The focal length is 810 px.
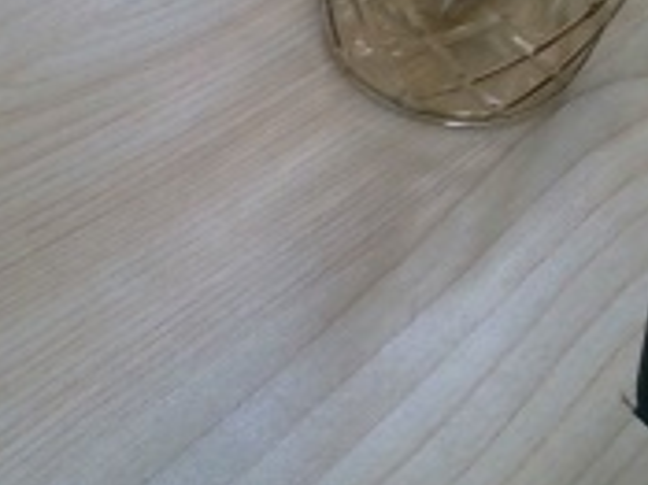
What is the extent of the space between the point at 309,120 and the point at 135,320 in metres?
0.068

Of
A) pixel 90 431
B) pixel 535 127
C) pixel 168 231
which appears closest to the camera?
pixel 90 431

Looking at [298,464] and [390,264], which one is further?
[390,264]

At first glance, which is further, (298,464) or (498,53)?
(498,53)

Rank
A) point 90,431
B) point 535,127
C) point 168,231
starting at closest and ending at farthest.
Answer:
point 90,431
point 168,231
point 535,127

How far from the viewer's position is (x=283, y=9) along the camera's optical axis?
22.1 cm

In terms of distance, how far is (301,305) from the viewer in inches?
6.98

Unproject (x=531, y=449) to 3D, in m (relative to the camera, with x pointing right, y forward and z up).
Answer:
(0.041, 0.168, -0.042)

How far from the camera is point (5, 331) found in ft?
0.541

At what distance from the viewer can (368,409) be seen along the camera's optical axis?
168mm

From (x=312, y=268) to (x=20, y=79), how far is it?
9.0 cm

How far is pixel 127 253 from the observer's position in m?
0.178

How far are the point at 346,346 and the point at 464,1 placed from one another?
7.6cm

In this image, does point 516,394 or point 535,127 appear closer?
point 516,394

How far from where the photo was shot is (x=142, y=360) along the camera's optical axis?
0.544 feet

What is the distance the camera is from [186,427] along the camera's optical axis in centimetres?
16.0

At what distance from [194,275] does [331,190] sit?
0.040m

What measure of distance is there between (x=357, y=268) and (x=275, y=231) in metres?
0.020

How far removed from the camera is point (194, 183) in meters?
0.189

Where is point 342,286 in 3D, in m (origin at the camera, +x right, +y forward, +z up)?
(0.003, 0.181, -0.010)

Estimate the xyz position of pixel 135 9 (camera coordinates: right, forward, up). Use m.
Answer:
(-0.052, 0.215, 0.064)

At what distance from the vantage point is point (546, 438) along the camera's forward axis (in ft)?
0.557

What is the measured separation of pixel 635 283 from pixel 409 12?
7.9 centimetres
